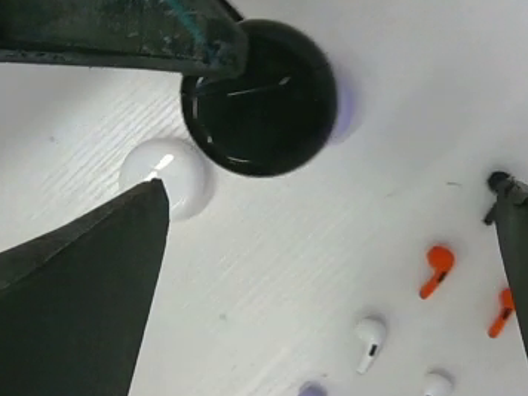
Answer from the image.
(1) Compute the lateral displacement of the black disc from the center of the fingertips. (in mm)
Solution: 21 to the left
